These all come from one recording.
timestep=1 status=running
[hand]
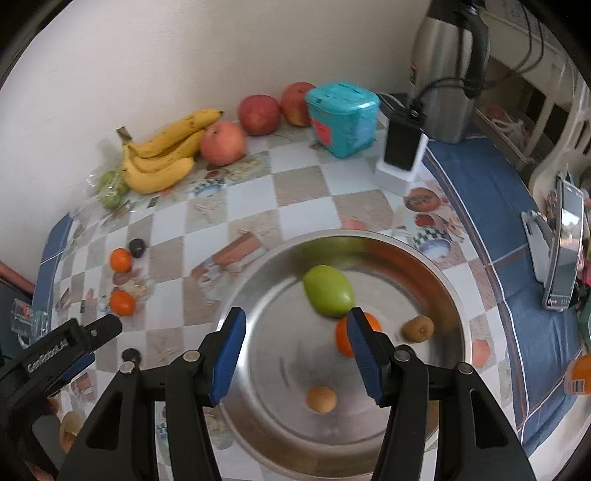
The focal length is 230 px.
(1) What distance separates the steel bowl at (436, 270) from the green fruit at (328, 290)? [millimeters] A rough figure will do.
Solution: 103 millimetres
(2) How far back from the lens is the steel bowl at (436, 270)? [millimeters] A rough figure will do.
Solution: 178 millimetres
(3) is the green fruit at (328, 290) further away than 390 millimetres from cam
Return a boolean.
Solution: false
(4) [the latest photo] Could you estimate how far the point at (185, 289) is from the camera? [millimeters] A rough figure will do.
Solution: 249 millimetres
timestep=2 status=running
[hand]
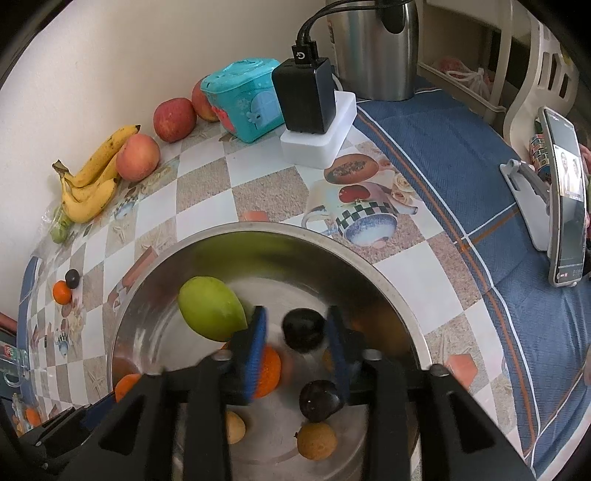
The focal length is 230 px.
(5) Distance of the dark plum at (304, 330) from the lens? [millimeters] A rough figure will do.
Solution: 117 millimetres
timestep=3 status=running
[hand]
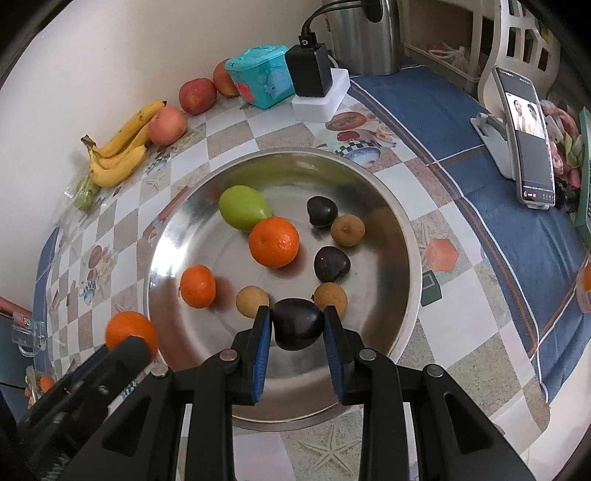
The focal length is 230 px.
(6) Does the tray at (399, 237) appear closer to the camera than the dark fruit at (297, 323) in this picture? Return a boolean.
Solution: false
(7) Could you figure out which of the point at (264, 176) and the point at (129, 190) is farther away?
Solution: the point at (129, 190)
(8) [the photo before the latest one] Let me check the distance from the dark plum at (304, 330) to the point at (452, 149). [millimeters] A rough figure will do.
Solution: 244 millimetres
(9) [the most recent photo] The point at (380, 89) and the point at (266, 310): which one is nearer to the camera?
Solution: the point at (266, 310)
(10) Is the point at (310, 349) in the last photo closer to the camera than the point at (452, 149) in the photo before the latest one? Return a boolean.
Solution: true
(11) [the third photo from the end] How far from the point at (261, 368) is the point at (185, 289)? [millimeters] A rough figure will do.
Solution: 130 millimetres
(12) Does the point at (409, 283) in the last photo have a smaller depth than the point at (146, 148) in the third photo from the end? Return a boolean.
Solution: true
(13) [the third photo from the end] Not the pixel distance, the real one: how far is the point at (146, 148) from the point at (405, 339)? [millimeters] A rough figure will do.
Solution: 484 millimetres
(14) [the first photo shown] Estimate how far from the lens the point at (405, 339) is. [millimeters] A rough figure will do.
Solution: 186 millimetres
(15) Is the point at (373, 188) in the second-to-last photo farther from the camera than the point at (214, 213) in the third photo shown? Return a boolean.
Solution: false
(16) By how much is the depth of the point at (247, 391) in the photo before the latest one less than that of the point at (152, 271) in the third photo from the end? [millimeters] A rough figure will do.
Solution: 207 millimetres
